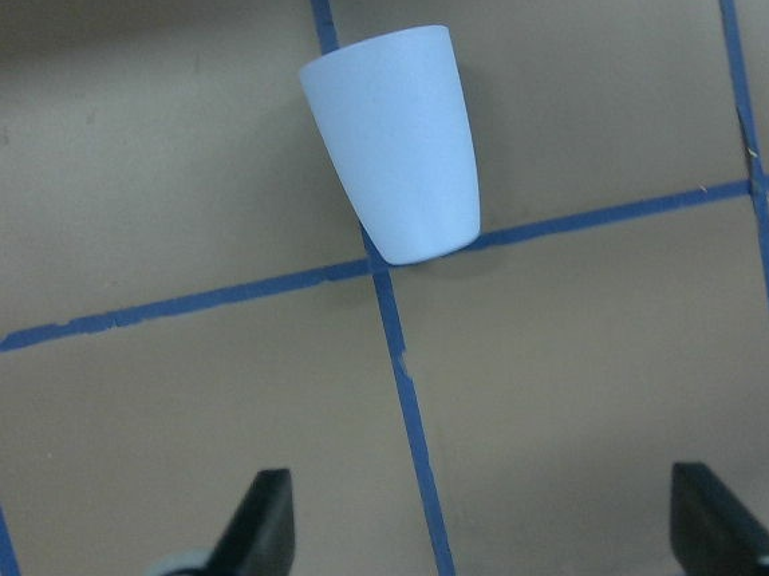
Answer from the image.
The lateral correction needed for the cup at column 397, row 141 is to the left.
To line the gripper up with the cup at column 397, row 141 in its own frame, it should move 3 centimeters to the left and 10 centimeters up.
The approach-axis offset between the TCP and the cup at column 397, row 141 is 14 centimeters.
